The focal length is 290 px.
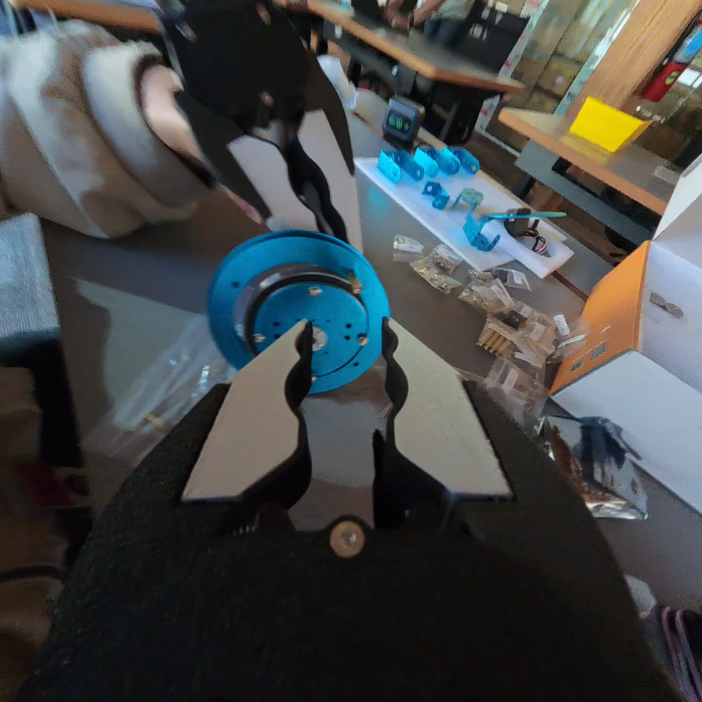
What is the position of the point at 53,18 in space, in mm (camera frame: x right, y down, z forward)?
(-777, -868, 768)

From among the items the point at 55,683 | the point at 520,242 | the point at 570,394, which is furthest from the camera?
the point at 520,242

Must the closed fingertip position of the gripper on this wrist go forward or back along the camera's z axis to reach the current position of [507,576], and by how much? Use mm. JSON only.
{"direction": "back", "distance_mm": 105}

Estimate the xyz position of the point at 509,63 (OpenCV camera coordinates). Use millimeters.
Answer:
(1719, -3107, 3187)

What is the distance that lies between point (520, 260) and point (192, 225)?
1.448ft

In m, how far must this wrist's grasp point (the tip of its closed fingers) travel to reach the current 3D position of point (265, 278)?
0.057

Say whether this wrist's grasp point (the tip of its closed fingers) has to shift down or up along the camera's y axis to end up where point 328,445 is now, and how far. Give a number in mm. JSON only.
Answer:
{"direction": "down", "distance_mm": 85}

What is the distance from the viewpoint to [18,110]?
0.693ft

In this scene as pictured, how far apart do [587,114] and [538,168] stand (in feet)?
0.840

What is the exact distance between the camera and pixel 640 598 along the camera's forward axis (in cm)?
20.5

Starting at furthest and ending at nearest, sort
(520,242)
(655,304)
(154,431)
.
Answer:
1. (520,242)
2. (655,304)
3. (154,431)

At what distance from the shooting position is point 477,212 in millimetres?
514

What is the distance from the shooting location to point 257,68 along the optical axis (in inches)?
6.23

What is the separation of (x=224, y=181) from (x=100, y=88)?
131 millimetres

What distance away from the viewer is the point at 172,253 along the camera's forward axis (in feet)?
0.969

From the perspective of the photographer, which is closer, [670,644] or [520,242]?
[670,644]

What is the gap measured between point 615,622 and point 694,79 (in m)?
4.545

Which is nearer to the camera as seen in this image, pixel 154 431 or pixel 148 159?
pixel 154 431

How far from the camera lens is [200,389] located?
22.0cm

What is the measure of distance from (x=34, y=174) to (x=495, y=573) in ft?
1.250

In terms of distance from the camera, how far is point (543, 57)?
10.428ft

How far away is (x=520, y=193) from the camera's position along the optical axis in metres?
1.470

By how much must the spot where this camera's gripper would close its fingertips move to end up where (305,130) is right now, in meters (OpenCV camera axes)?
(-0.026, -0.115, 0.021)

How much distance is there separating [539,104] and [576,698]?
4.856m

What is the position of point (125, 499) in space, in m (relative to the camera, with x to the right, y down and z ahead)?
(-0.047, 0.031, 0.061)

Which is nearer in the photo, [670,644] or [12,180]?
[670,644]

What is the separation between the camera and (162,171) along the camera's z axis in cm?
22.9
